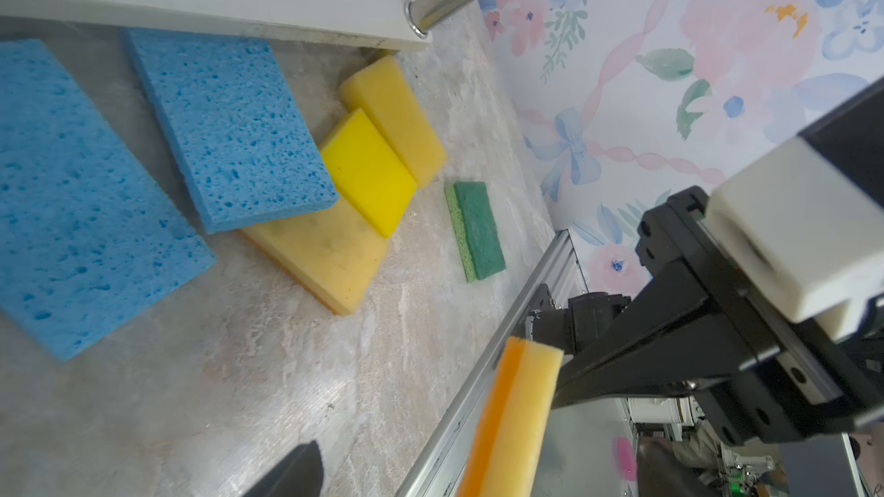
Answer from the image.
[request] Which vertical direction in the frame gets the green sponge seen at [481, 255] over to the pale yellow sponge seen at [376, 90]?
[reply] up
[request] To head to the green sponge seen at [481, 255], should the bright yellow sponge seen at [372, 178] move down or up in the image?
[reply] down
